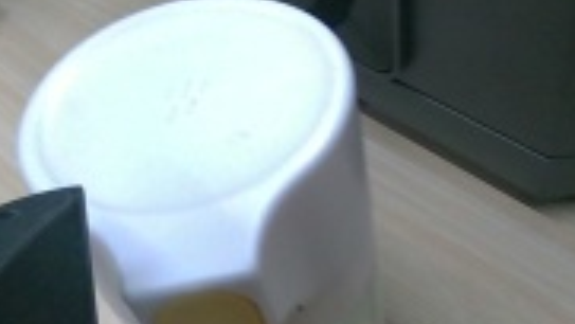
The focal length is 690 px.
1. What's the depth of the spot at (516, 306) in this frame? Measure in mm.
222 millimeters
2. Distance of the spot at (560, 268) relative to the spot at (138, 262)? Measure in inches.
6.4 inches
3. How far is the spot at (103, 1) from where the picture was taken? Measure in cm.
39.7 centimeters
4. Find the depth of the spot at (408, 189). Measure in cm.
26.2 centimeters
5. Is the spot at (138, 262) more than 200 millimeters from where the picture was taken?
No
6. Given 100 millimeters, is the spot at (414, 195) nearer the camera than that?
No
